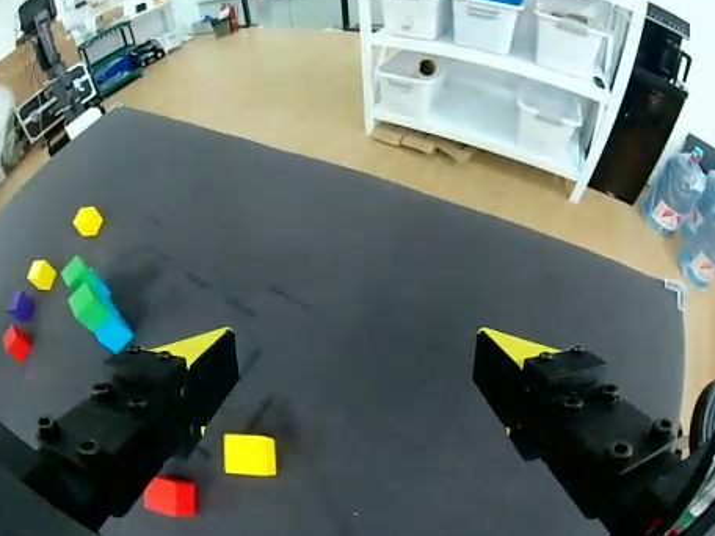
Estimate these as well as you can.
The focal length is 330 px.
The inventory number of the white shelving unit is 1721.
- Camera distance of pixel (384,55) (feet)? Digits only.
= 4.8
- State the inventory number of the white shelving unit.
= The white shelving unit's inventory number is 1721.
- Pixel (428,105) and pixel (304,61): which is further from the camera?
= pixel (304,61)
- please estimate depth for the yellow cube at pixel (250,455)
Answer in feet. Digits only.
= 0.6
- Range to pixel (474,423) (feet)? Digits only.
= 0.7
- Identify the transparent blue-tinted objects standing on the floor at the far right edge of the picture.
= They are large plastic water bottles.
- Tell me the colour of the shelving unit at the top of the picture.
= The shelving unit is white.
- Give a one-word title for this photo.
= Workspace
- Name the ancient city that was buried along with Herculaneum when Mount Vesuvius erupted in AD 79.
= Pompeii
